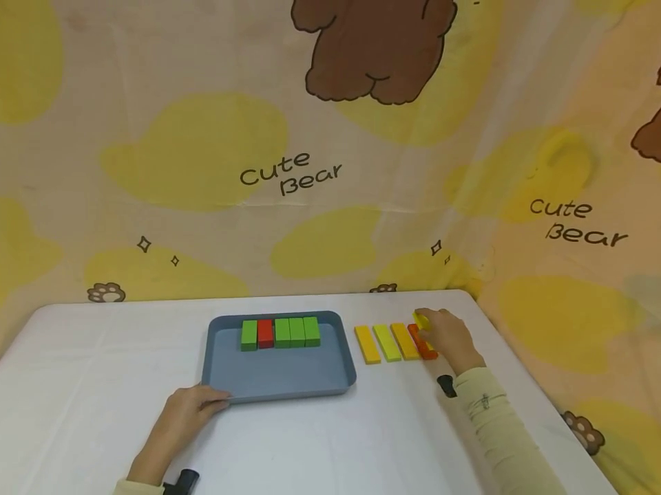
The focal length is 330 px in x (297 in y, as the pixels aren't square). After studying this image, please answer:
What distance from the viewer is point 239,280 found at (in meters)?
0.720

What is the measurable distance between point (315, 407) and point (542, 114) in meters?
0.699

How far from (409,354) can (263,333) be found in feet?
0.996

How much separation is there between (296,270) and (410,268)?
0.914 ft

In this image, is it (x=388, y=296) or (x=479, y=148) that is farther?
(x=388, y=296)

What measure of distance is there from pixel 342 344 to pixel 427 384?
0.586 feet

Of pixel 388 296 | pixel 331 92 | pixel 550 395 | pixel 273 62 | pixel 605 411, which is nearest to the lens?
pixel 273 62

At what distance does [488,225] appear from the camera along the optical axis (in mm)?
768

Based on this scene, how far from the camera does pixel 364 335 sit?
27.53 inches

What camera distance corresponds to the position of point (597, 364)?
23.02 inches

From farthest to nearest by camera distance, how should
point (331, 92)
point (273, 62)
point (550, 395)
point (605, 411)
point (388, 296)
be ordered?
point (388, 296) → point (550, 395) → point (605, 411) → point (331, 92) → point (273, 62)

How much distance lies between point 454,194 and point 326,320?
408 mm

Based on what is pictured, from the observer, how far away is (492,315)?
0.792 meters

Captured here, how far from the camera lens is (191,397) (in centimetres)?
46.8

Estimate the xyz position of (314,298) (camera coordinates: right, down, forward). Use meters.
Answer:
(-0.039, 0.135, 0.765)

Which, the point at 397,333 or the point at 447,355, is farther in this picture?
the point at 397,333

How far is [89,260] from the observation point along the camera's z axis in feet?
1.998

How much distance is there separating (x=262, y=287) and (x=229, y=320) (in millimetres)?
121

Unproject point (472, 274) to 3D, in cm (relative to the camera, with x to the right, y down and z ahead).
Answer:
(36.7, 7.8, 87.0)

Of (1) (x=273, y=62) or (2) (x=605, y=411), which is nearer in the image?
(1) (x=273, y=62)

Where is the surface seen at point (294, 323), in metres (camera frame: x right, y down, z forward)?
(-0.076, 0.179, 0.680)

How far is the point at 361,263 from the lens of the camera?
0.753 meters

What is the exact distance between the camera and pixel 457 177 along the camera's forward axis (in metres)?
0.686
